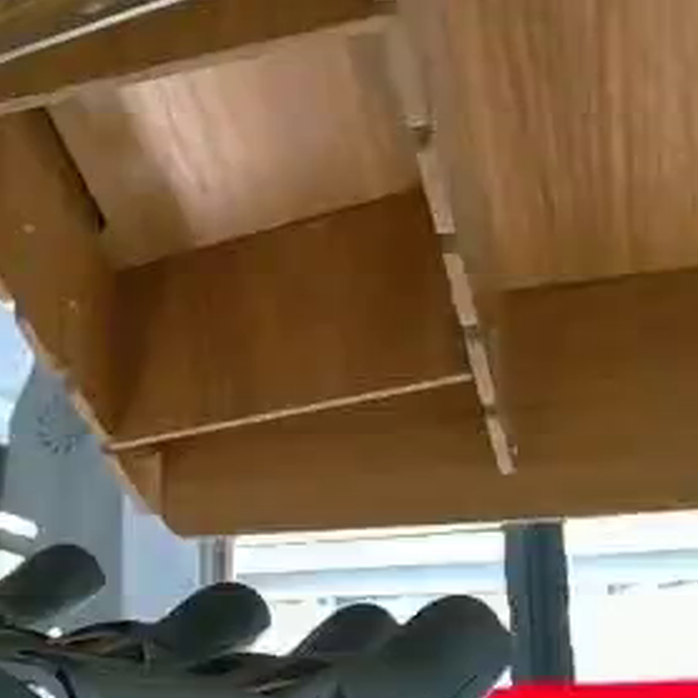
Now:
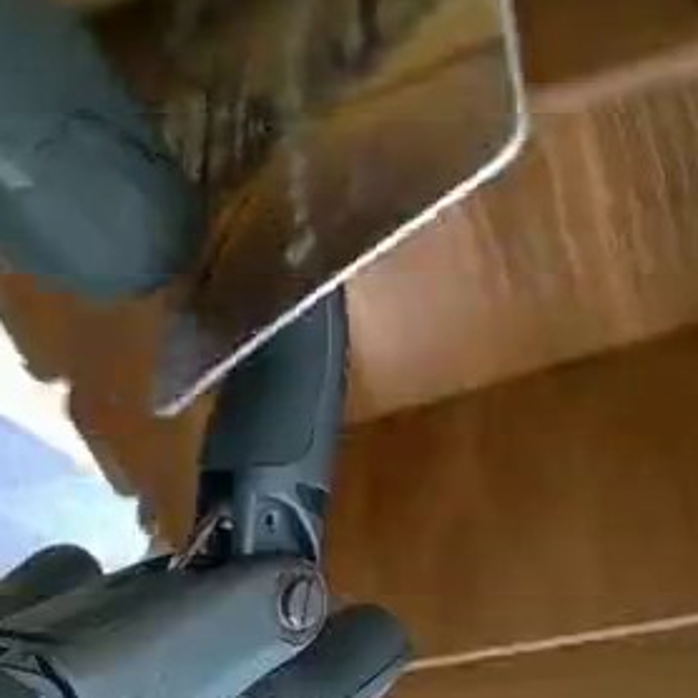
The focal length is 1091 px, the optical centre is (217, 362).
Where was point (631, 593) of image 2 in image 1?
[354, 370]
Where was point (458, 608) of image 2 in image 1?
[231, 384]
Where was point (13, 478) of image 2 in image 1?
out of view
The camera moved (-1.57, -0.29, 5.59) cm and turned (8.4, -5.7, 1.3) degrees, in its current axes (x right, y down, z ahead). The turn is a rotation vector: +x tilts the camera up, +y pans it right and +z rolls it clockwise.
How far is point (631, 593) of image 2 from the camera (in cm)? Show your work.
Match in image 1: (354, 370)
Lens distortion: small
With the camera's turn undone = (354, 370) rotated by (-8.4, 5.7, -1.3) degrees = (471, 529)
Disparity in x = 471 - 631 = -160 px
Pixels from centre = 471 - 217 = 254 px
Depth = (focal length * move right - pixels from centre * move ahead) / disparity = (1091 * (-1.57) - 254 * 5.59) / (-160) = (-1712.87 - 1419.86) / (-160) = -3132.73 / (-160) = 19.6 cm
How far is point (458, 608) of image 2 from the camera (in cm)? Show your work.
Match in image 1: (231, 384)
Lens distortion: small
With the camera's turn undone = (231, 384) rotated by (-8.4, 5.7, -1.3) degrees = (344, 545)
Disparity in x = 344 - 458 = -114 px
Pixels from centre = 344 - 217 = 127 px
Depth = (focal length * move right - pixels from centre * move ahead) / disparity = (1091 * (-1.57) - 127 * 5.59) / (-114) = (-1712.87 - 709.93) / (-114) = -2422.8 / (-114) = 21.3 cm
